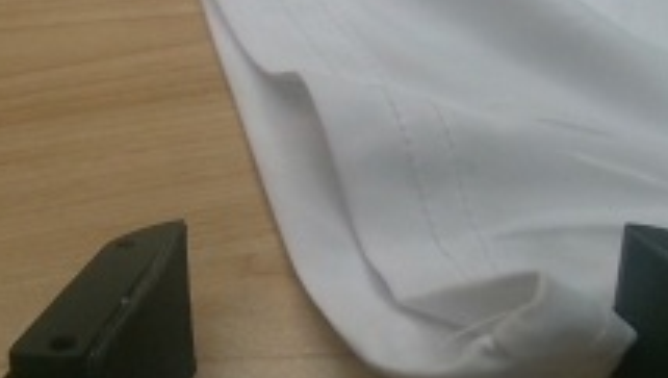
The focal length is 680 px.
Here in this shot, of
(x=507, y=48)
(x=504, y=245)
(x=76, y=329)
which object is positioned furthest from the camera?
(x=507, y=48)

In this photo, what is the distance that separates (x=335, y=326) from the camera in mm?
99

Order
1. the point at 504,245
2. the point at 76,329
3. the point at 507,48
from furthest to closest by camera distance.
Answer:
the point at 507,48 > the point at 504,245 > the point at 76,329

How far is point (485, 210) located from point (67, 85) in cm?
8.4

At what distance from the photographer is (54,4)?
0.15m

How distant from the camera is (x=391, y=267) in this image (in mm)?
98

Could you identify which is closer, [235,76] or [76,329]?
[76,329]

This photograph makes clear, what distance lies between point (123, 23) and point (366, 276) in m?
0.08

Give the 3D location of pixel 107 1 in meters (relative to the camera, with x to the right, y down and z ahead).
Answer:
(-0.048, -0.040, 0.147)

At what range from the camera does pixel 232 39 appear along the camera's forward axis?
0.451ft

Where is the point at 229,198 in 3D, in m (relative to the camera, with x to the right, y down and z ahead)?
(-0.018, 0.002, 0.120)

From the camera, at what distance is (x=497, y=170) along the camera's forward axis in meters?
0.11

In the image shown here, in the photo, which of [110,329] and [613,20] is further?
[613,20]

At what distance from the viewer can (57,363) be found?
6.2cm

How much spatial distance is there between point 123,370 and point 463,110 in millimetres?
68

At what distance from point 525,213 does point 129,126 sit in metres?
0.07

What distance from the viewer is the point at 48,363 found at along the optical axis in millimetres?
62

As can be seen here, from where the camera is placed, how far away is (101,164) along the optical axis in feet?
0.41

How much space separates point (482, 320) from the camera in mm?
92

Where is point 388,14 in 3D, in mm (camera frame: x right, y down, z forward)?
(11, -34, 137)

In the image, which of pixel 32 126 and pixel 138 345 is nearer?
pixel 138 345

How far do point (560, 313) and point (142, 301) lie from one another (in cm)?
4.8
